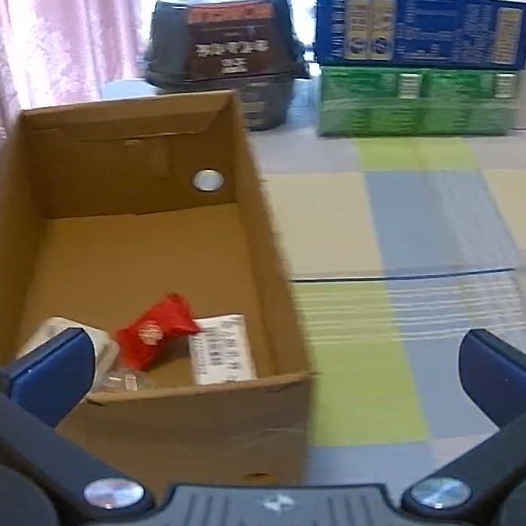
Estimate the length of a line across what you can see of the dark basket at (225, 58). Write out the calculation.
Real size ≈ 18.8 cm
Edges: (145, 69), (303, 60)
Size in the image = sqrt((303 - 145)^2 + (69 - 60)^2) = 158 px
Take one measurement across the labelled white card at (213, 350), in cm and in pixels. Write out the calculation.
Real size ≈ 4.3 cm
Edges: (190, 354), (250, 346)
Size in the image = sqrt((250 - 190)^2 + (354 - 346)^2) = 61 px
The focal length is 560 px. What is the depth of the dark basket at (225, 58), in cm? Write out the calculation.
Distance from the camera = focal length * real size / size in the image = 560 * 18.8 / 158 = 66.6 cm
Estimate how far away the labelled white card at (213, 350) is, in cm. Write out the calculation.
Distance from the camera = focal length * real size / size in the image = 560 * 4.3 / 61 = 39.5 cm
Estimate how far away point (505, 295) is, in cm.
46.4
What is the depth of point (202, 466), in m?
0.267
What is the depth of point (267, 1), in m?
0.609
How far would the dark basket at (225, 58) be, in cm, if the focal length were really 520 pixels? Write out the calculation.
Distance from the camera = focal length * real size / size in the image = 520 * 18.8 / 158 = 61.9 cm
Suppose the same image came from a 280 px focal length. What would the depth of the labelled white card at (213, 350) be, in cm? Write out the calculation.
Distance from the camera = focal length * real size / size in the image = 280 * 4.3 / 61 = 19.7 cm
